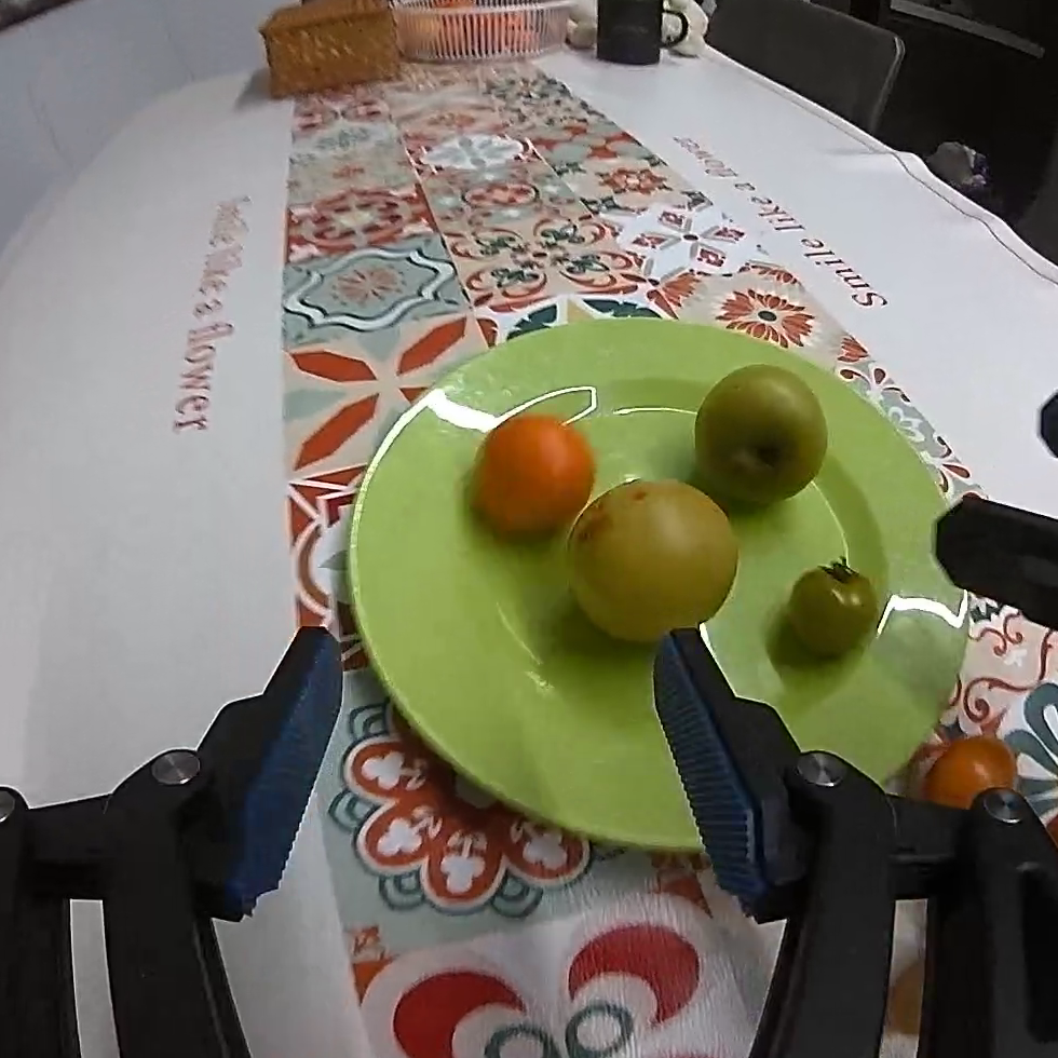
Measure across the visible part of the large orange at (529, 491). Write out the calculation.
Physical span ≈ 4.3 cm
Opposite edges: (516, 538), (551, 417)
Apparent span = √((551 - 516)² + (538 - 417)²) = 126 px
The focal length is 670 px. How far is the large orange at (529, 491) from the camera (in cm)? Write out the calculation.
Distance from the camera = focal length · physical span / apparent span = 670 · 4.3 / 126 = 22.9 cm
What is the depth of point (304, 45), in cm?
63.5
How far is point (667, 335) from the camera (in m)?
0.286
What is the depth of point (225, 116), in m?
0.663
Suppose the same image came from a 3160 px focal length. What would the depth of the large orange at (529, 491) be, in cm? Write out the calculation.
Distance from the camera = focal length · physical span / apparent span = 3160 · 4.3 / 126 = 107.8 cm
